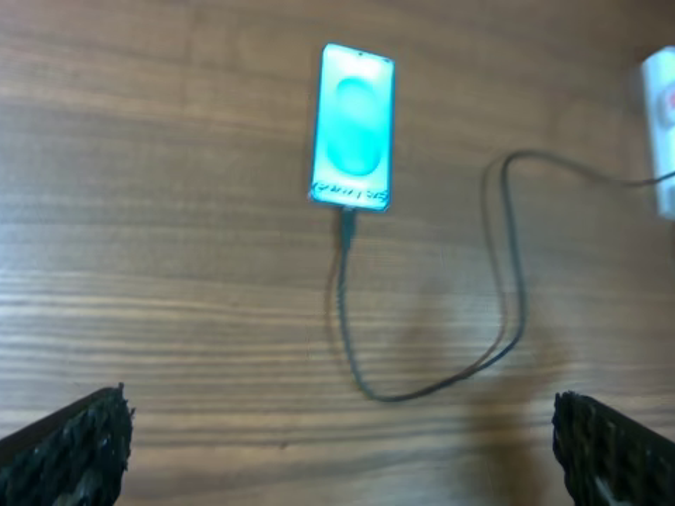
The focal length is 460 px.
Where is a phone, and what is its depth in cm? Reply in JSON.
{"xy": [355, 117], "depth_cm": 39.8}
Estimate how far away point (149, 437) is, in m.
0.311
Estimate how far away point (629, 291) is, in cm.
49.1
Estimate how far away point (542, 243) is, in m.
0.459
